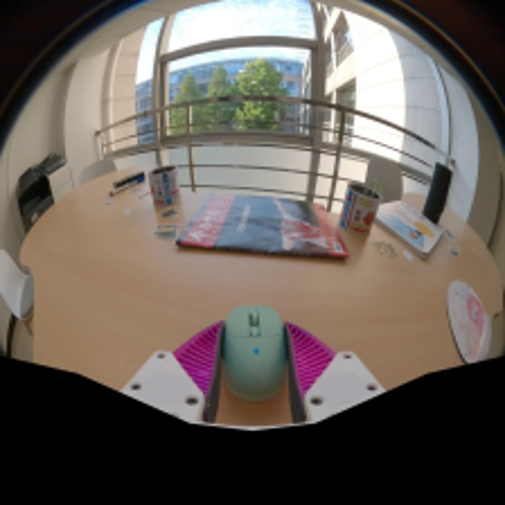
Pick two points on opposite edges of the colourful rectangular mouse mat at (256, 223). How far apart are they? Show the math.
Real size ≈ 26.6 cm
Opposite edges: (192, 219), (331, 229)
Apparent size = √((331 - 192)² + (229 - 219)²) = 139 px
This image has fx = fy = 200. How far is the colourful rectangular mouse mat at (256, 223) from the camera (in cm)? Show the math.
Distance from the camera = focal length · real size / apparent size = 200 · 26.6 / 139 = 38.3 cm
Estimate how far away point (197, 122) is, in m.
1.460
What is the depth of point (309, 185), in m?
1.639
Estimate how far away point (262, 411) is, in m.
0.130
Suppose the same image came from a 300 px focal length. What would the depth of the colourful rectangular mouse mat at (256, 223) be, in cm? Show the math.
Distance from the camera = focal length · real size / apparent size = 300 · 26.6 / 139 = 57.4 cm
